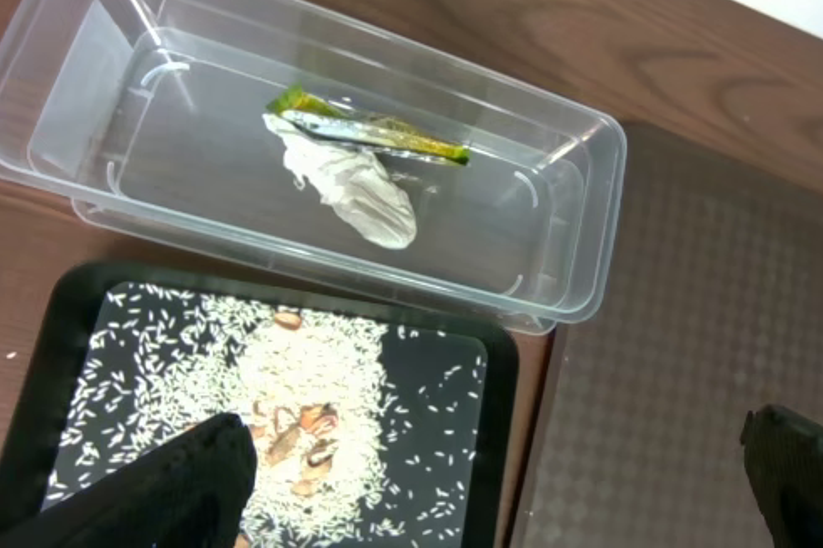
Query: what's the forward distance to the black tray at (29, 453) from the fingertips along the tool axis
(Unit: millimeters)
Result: 146
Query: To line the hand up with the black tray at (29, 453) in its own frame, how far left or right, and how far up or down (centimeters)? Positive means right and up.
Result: (-25.7, -16.2)
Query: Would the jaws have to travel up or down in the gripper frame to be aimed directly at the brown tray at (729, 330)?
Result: down
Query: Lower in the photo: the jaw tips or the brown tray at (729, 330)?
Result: The jaw tips
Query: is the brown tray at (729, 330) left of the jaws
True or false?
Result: False
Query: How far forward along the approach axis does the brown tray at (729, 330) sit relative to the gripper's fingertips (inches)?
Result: 12.2
